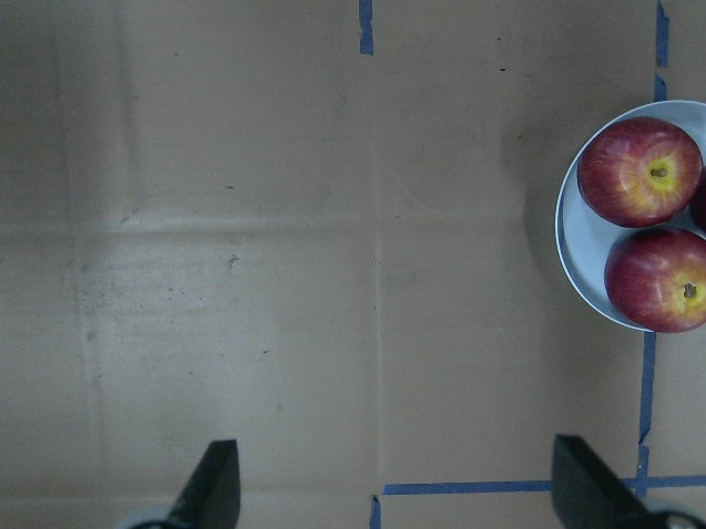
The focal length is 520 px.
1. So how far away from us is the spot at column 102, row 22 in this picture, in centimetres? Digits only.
40.5
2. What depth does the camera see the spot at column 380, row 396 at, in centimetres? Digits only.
44.0
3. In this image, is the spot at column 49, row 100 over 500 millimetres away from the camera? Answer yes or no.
no
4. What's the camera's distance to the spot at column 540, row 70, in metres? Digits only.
0.407
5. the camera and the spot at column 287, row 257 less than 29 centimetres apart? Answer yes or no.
no
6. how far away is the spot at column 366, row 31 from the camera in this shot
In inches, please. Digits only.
15.9
